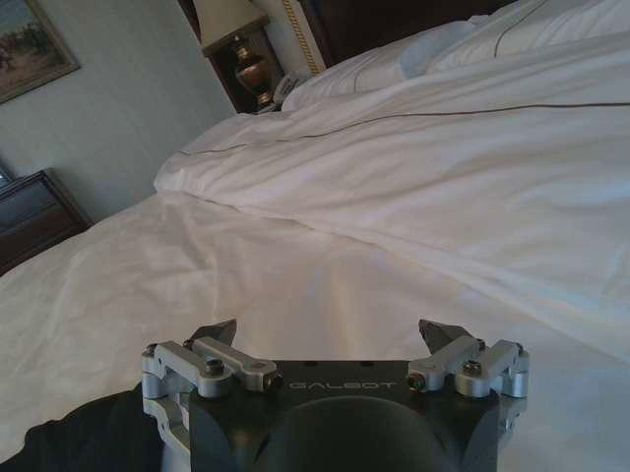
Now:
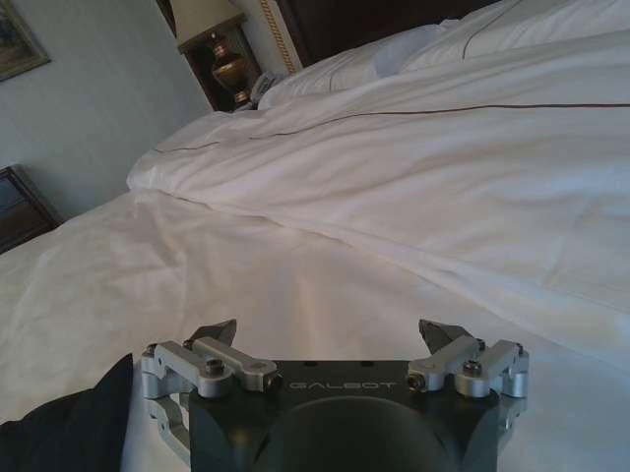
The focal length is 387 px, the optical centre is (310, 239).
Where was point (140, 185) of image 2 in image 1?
[167, 187]
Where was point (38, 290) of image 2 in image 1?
[74, 291]
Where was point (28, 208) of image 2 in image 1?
[59, 210]
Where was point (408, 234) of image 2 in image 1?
[448, 240]
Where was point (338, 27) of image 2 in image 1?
[362, 26]
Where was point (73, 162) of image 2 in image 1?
[101, 165]
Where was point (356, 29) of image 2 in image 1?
[381, 28]
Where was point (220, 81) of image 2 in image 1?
[244, 83]
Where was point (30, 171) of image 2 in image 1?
[61, 174]
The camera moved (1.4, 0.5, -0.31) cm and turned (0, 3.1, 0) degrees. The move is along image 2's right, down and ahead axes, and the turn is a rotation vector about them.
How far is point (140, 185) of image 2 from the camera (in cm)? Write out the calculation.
Match in image 1: (167, 187)
Lens distortion: small
Corrected for the turn = (167, 187) rotated by (0, -3.1, 0) degrees = (143, 186)
Shift in x = 143 - 140 = 3 px, too small to triangulate
Depth by eye ≈ 124.4 cm
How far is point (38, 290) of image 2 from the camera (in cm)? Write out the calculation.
Match in image 1: (74, 291)
Lens distortion: small
Corrected for the turn = (74, 291) rotated by (0, -3.1, 0) degrees = (44, 293)
Shift in x = 44 - 38 = 6 px, too small to triangulate
Depth by eye ≈ 72.9 cm
